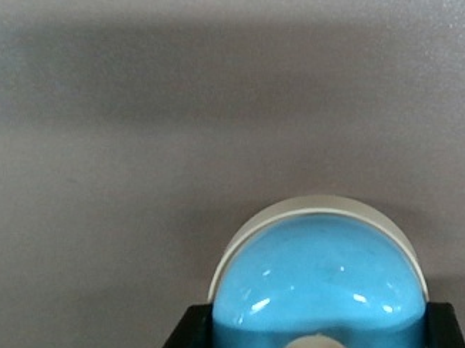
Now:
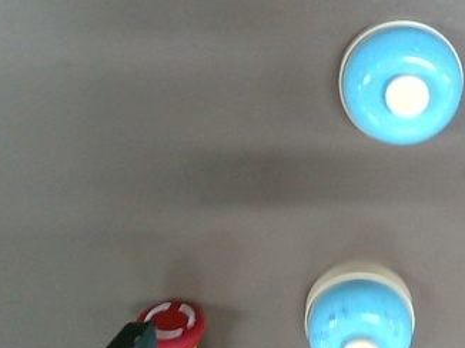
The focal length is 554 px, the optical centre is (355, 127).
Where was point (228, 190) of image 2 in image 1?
out of view
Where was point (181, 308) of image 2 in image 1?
out of view
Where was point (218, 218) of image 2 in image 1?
out of view
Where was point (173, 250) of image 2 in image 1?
out of view
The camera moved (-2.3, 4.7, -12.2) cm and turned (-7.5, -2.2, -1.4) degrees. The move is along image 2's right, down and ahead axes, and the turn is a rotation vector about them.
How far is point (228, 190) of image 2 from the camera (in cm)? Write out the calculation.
Match in image 1: out of view, so can't triangulate
Depth by eye ≈ 30.8 cm
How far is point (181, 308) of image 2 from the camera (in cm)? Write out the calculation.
Match in image 1: out of view, so can't triangulate
Depth by eye ≈ 32.0 cm
